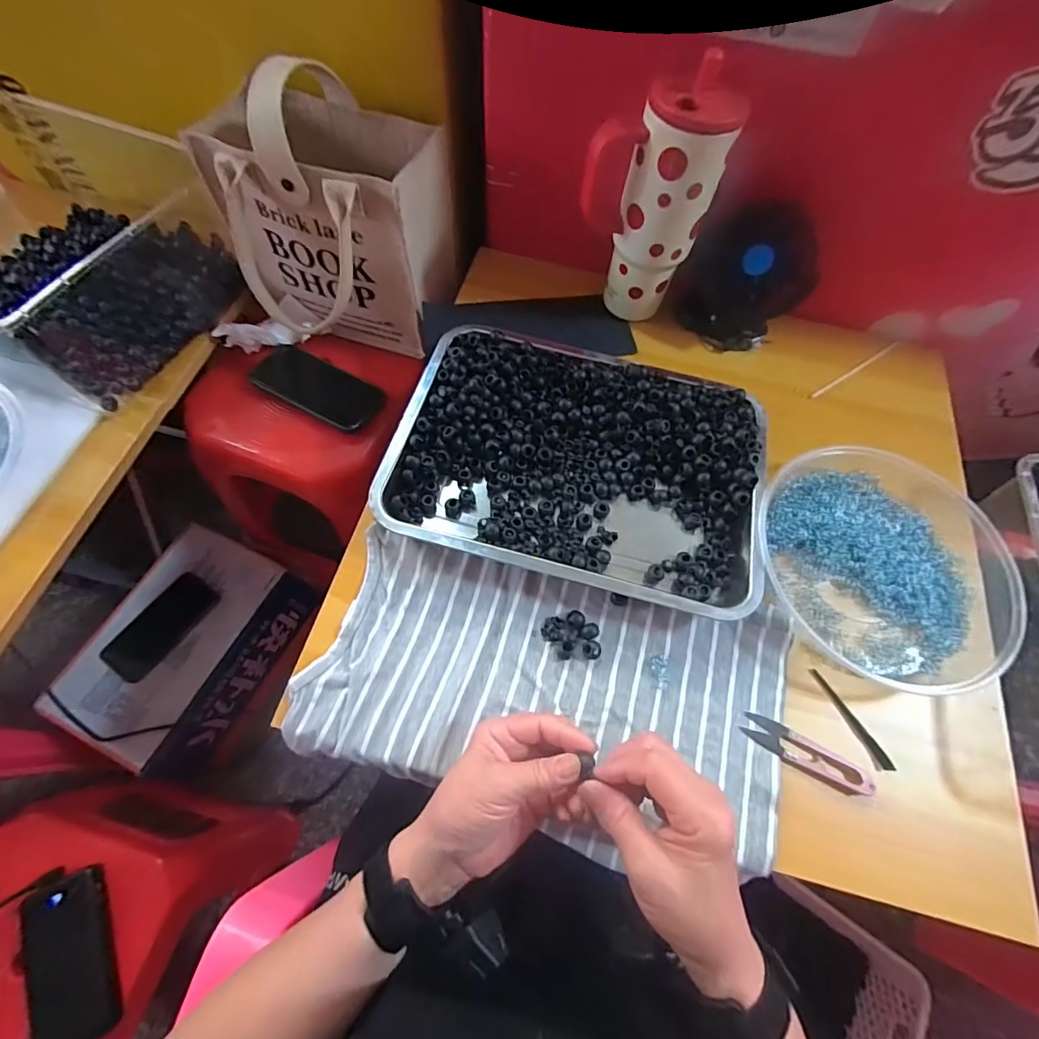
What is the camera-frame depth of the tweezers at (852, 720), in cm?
40.7
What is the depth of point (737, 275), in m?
0.493
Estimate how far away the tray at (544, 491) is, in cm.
45.6
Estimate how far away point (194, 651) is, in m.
0.701
